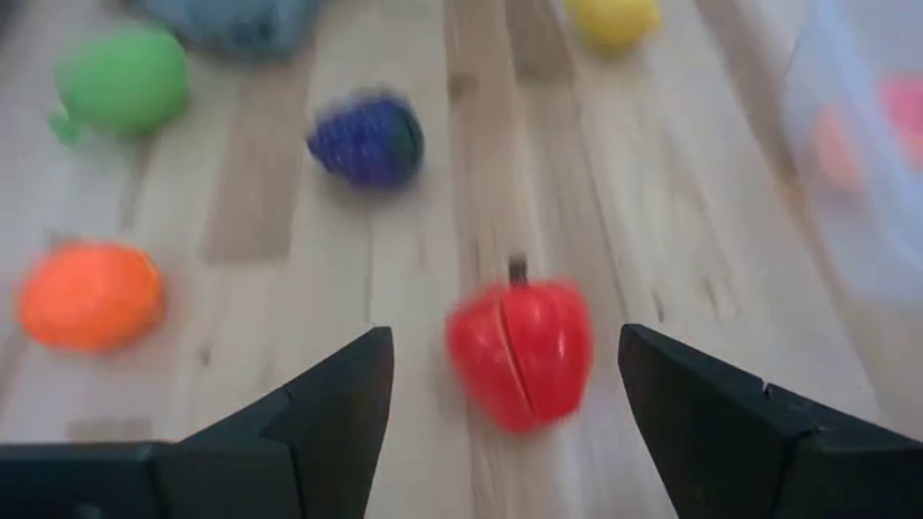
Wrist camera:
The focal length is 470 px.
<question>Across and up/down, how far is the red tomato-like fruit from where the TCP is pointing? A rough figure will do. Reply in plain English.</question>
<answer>Aiming the tool tip at the red tomato-like fruit without moving forward requires 1cm to the right and 3cm down.</answer>
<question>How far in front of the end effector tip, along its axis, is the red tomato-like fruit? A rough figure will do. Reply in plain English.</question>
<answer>The gripper's remaining advance to be level with the red tomato-like fruit is 5cm.</answer>
